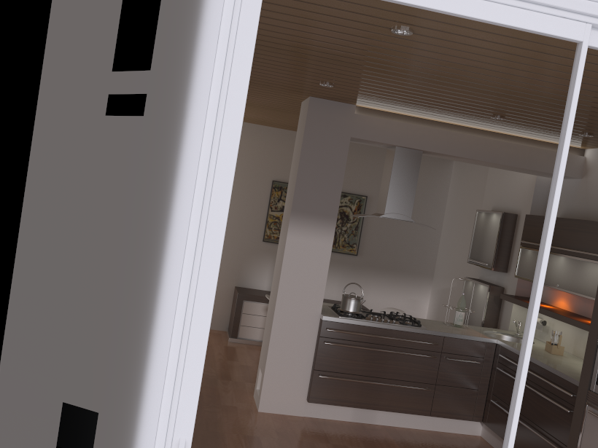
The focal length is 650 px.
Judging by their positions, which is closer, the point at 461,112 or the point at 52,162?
the point at 52,162

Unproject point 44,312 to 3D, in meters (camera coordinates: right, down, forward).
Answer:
(-0.73, 0.25, 1.83)

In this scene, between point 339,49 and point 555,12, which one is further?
point 339,49

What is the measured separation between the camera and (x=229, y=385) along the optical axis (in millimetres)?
6077

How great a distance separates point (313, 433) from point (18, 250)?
12.7 ft

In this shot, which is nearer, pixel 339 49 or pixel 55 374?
pixel 55 374

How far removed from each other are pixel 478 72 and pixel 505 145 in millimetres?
2224

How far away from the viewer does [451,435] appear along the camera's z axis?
5716 mm

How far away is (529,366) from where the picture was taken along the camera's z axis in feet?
16.9

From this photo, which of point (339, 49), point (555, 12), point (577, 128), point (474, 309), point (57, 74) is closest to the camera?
point (57, 74)

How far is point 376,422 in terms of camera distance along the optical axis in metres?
5.67

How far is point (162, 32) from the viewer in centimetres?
183

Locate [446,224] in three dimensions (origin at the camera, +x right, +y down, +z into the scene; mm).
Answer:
(1959, 10, 8632)

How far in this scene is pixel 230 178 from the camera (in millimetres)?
1922

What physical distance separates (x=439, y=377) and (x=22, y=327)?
4.46m

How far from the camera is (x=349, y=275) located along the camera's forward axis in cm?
859

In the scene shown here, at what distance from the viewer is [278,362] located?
5.49 m

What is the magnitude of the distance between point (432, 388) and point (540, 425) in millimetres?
1008

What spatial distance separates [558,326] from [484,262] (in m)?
1.13

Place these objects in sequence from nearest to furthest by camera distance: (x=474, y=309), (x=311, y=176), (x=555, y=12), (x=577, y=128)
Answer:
(x=555, y=12) < (x=577, y=128) < (x=311, y=176) < (x=474, y=309)

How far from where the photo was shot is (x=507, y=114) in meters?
4.75

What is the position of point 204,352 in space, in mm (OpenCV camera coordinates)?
(-285, 387, 1941)

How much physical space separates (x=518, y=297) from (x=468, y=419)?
1280 mm
